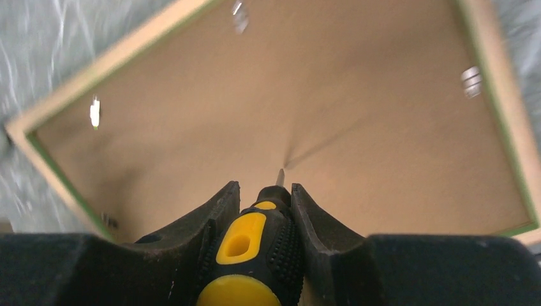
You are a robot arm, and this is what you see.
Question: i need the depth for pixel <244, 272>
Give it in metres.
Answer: 0.076

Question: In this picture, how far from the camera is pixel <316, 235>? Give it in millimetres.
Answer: 76

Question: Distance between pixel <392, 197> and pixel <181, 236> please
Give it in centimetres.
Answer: 23.5

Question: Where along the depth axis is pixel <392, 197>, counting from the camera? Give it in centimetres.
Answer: 26.4

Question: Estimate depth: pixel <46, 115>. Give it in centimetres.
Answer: 28.8

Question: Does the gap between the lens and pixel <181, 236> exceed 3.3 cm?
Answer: yes

